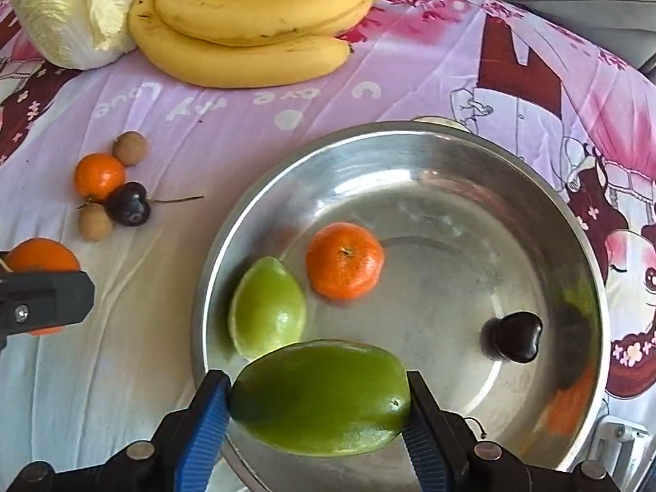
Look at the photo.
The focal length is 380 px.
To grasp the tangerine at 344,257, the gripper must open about 0.038 meters.
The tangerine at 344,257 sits 0.181 meters from the camera.
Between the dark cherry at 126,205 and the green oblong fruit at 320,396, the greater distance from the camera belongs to the dark cherry.
